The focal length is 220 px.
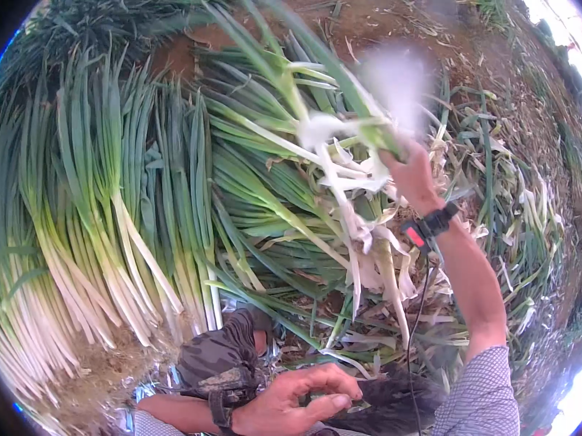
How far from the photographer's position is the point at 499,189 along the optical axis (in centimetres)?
64.5

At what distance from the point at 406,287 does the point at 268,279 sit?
410mm

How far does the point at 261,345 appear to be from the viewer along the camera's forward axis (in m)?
0.617

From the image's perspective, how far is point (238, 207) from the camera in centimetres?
63.7

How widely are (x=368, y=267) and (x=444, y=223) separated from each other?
1.046 feet

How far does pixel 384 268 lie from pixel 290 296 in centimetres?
31.0

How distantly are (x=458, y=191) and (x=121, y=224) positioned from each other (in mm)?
1035

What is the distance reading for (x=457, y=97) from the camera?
70.4 cm

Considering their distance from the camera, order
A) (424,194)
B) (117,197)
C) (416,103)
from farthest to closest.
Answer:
(416,103) → (117,197) → (424,194)

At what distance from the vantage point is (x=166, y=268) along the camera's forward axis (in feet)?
1.932

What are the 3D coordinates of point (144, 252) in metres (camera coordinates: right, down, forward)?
(-0.393, 0.092, 0.502)

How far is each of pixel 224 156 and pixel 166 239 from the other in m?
0.302

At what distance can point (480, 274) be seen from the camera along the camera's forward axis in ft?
0.721

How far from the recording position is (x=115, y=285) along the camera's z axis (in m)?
0.435

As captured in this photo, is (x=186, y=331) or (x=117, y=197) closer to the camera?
(x=117, y=197)

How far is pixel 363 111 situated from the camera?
13.32 inches

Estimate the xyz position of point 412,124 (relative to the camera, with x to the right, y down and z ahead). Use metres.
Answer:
(0.432, -0.341, 0.669)

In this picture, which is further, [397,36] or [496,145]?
[397,36]

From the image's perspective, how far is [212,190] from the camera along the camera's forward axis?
0.645 m

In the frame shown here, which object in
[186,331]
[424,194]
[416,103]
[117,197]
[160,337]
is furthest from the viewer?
[416,103]

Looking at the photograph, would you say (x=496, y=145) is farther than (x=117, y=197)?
Yes

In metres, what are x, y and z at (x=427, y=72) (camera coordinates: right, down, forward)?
(0.625, -0.683, 0.732)

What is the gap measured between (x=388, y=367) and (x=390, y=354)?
0.047 meters
